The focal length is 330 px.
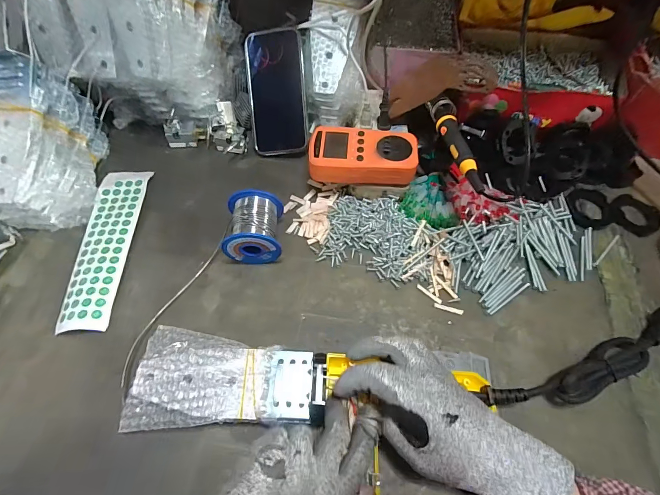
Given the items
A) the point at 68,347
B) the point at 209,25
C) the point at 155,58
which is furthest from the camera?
the point at 209,25

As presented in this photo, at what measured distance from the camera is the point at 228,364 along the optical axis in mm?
307

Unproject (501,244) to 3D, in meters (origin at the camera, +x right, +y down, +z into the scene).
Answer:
(0.202, -0.003, 0.390)

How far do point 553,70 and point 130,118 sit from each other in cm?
63.9

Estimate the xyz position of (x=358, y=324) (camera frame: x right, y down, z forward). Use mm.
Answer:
(31, 84, 360)

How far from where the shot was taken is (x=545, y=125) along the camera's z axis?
0.46m

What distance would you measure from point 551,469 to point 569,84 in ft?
1.64

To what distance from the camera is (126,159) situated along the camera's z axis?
0.47m

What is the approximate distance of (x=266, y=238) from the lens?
13.94 inches

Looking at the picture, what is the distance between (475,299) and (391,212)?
14.1 centimetres

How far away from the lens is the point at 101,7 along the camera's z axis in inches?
14.23

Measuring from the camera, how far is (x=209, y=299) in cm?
36.5

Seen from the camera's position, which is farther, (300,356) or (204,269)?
(204,269)

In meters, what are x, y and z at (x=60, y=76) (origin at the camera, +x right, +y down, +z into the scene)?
(-0.318, -0.202, 0.390)

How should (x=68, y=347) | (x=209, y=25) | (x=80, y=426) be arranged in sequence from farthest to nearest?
(x=209, y=25) > (x=68, y=347) > (x=80, y=426)

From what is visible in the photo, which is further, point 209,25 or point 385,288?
point 209,25

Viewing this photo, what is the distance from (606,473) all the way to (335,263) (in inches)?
12.39

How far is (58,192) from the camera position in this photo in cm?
38.8

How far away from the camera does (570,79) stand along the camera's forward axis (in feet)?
1.58

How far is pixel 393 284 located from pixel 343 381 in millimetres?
144

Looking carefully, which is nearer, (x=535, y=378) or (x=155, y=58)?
(x=535, y=378)

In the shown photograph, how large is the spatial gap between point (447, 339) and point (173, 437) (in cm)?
28.1

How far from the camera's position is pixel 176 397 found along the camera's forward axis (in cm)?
29.4
